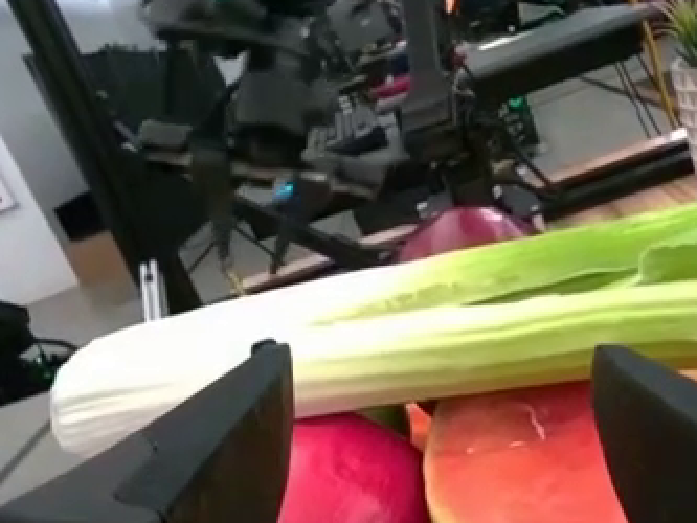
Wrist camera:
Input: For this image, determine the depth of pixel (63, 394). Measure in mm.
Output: I'd say 228 mm.
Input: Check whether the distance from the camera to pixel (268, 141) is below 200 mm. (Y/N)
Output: N
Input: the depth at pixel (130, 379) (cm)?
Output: 22 cm or so.
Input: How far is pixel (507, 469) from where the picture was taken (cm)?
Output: The camera is 16 cm from pixel (507, 469).
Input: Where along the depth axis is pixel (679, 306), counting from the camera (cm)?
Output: Close to 15 cm.
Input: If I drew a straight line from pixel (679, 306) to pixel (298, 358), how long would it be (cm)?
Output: 10 cm or so.
